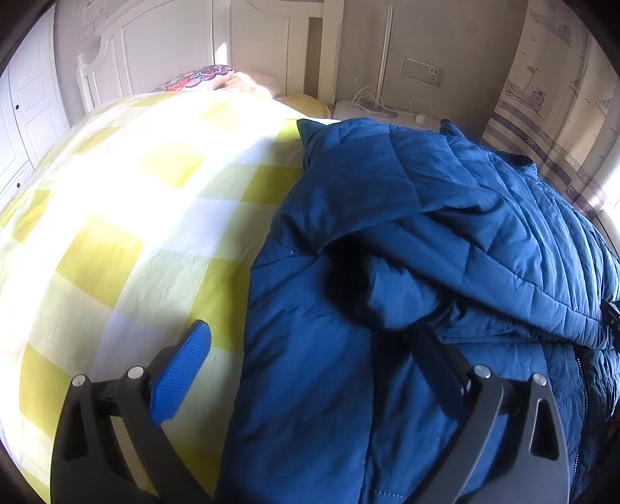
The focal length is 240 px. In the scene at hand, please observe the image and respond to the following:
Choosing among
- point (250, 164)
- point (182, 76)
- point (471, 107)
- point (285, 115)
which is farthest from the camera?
point (471, 107)

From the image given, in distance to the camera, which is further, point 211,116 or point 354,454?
point 211,116

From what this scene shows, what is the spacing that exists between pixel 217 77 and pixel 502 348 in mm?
898

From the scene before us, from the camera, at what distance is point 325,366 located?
9.6 cm

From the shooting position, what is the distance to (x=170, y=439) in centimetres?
7.9

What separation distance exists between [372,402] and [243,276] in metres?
0.100

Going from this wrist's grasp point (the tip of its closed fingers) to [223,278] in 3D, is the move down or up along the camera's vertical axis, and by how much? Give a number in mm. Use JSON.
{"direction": "up", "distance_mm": 21}

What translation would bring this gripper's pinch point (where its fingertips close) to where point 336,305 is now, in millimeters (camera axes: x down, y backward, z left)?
(-11, 20, -13)

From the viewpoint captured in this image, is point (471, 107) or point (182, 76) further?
point (471, 107)

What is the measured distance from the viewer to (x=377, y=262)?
0.323 feet

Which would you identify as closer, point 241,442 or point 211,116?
point 241,442

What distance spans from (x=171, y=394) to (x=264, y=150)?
0.769ft

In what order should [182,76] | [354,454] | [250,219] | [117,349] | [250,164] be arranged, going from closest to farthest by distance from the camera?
[354,454] → [117,349] → [250,219] → [250,164] → [182,76]

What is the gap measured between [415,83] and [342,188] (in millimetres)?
995

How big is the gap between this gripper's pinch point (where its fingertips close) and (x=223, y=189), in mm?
131

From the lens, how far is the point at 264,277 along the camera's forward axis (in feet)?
0.391

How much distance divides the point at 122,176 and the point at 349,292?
203 millimetres

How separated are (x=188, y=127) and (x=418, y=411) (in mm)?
308

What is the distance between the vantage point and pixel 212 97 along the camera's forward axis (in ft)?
0.848

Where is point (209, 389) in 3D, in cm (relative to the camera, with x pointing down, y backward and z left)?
(6.7, -9.9, 5.0)

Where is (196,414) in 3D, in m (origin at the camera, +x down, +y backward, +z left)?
(0.079, -0.090, 0.056)

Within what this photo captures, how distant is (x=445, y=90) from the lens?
2.314 ft

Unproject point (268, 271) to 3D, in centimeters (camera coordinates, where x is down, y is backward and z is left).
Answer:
(0.8, -12.0, 2.1)

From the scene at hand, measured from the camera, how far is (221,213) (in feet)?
0.567

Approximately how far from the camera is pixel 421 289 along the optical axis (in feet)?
0.321

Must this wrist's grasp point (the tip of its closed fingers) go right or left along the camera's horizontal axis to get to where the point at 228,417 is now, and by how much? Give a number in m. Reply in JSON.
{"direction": "left", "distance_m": 0.039}

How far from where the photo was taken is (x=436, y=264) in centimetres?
9.0
